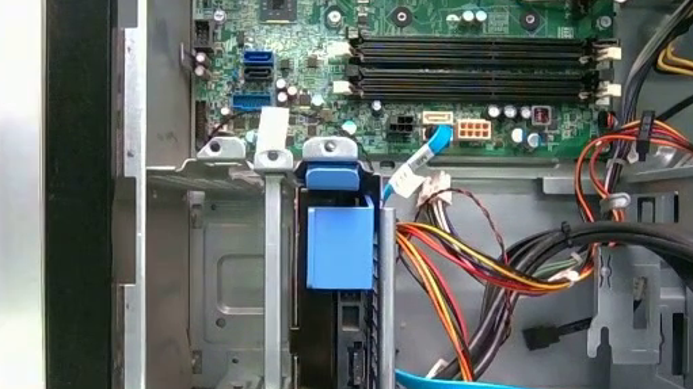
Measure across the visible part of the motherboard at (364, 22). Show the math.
Actual size ≈ 24.5 cm
Edge pixels: (195, 22), (613, 22)
Size in the image = 613 - 195 = 418 px
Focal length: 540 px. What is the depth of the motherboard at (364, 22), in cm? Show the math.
Depth = focal length × actual size / size in the image = 540 × 24.5 / 418 = 31.7 cm
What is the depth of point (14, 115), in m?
0.330
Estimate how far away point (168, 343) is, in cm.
27.1
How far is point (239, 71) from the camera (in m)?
0.313
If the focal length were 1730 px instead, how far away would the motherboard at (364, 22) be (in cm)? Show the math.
Depth = focal length × actual size / size in the image = 1730 × 24.5 / 418 = 101.4 cm
